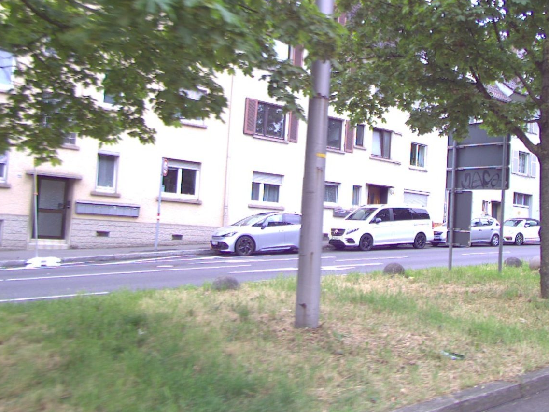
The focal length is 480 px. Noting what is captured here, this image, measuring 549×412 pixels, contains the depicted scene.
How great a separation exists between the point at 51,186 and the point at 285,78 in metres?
15.0

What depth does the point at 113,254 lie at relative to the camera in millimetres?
16068

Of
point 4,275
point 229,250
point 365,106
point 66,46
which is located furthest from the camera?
point 229,250

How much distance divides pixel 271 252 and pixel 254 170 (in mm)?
5473

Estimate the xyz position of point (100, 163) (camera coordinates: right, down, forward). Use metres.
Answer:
(-6.37, -1.52, 18.19)

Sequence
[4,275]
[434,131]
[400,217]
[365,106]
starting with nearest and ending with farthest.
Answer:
[434,131]
[365,106]
[4,275]
[400,217]

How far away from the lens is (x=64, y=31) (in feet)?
8.93

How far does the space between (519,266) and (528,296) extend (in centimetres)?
497

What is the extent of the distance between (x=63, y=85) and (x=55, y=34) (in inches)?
136

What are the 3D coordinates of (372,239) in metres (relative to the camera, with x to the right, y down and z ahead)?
(4.11, 1.35, 19.67)

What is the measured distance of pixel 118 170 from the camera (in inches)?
715

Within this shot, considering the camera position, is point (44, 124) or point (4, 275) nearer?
point (44, 124)

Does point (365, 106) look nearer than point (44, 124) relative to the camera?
No

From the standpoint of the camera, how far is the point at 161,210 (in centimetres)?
1891

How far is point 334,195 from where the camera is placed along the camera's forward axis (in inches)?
911

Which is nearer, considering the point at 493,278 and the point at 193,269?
the point at 493,278

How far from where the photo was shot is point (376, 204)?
65.5 ft

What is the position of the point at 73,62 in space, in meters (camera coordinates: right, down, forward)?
(-2.17, -1.50, 5.36)

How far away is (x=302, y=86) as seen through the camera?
503 centimetres

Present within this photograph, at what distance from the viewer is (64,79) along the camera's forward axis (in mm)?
5819

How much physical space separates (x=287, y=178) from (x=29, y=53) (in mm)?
16601

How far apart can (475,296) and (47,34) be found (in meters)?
6.41

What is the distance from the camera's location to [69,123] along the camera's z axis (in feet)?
20.5
